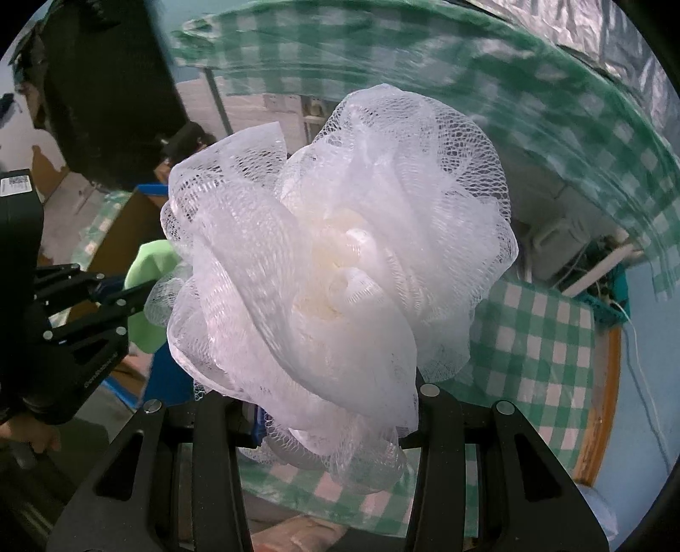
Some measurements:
[request] Is the spot at (211, 439) or the spot at (121, 281) the nearer one?
[reply] the spot at (211, 439)
[request] How far is the spot at (363, 385) located from the spot at (548, 215), in cm?
[reply] about 97.4 centimetres
[request] What's the z-distance of the spot at (160, 101) from the camera, in cm?
[reply] about 78.5 centimetres
[request] i need the depth for the spot at (363, 385)
Measure in cm.
[reply] about 6.2 centimetres
[request] Estimate the distance that separates the spot at (121, 281) and the spot at (127, 283). Measure in cm.
[reply] about 0.5 centimetres
